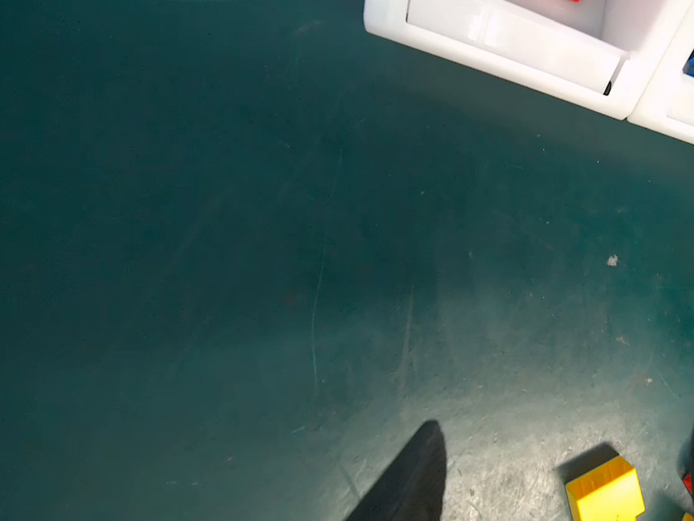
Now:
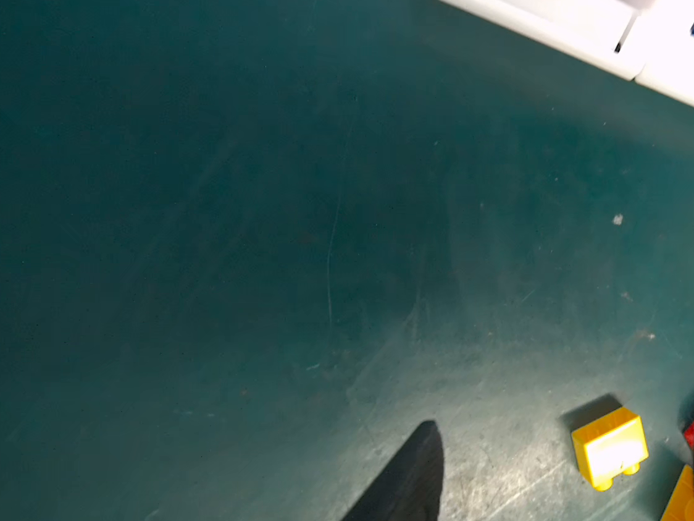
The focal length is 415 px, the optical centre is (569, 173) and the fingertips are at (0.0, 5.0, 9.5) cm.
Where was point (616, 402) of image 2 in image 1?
[612, 450]
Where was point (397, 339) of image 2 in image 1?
[384, 396]
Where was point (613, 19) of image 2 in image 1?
[601, 62]
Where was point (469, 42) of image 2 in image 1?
[455, 88]
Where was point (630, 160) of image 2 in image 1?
[624, 199]
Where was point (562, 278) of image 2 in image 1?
[554, 324]
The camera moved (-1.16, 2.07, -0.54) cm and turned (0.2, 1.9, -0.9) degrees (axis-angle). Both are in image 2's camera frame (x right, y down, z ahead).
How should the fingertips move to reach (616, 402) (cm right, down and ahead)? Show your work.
Same point in image 1: (612, 450)
Lens distortion: small
With the camera's turn undone = (612, 450) rotated by (-0.2, -1.9, 0.9) degrees = (594, 452)
Parallax in y = 452 - 402 = 50 px
Pixels from centre = 452 - 173 = 279 px
Depth = (focal length · move down - pixels from centre · move ahead) / parallax = (415 · 2.07 - 279 · (-0.54)) / 50 = (859.05 - (-150.66)) / 50 = 1009.71 / 50 = 20.2 cm
Right of the camera ≈ 2.3 cm
Down from the camera ≈ 10.4 cm
From the fingertips = (right, down, depth) - fingertips = (2.3, 10.4, 20.2) - (0.0, 5.0, 9.5) = (2.3, 5.4, 10.7) cm
If I closed now, would that point be between the fingertips? no
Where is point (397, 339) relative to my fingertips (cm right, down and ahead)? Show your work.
Same point in image 1: (384, 396)
Lens distortion: small
With the camera's turn undone = (384, 396) rotated by (-0.2, -1.9, 0.9) degrees = (363, 398)
Parallax in y = 398 - 339 = 59 px
Pixels from centre = 398 - 173 = 225 px
Depth = (focal length · move down - pixels from centre · move ahead) / parallax = (415 · 2.07 - 225 · (-0.54)) / 59 = (859.05 - (-121.5)) / 59 = 980.55 / 59 = 16.6 cm
Right of the camera ≈ -6.9 cm
Down from the camera ≈ 6.2 cm
From the fingertips = (right, down, depth) - fingertips = (-6.9, 6.2, 16.6) - (0.0, 5.0, 9.5) = (-6.9, 1.2, 7.1) cm
If I closed now, would that point be between the fingertips? no
